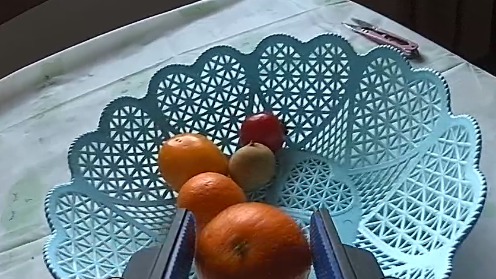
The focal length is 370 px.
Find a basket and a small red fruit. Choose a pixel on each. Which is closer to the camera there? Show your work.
Basket: pixel (377, 149), depth ≈ 20.5 cm
Small red fruit: pixel (264, 128), depth ≈ 22.6 cm
Comparison: 20.5 < 22.6
Answer: basket
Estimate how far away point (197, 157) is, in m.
0.205
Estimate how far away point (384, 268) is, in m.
0.144
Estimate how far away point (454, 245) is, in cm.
11.0
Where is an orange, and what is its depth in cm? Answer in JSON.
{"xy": [251, 259], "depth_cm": 10.8}
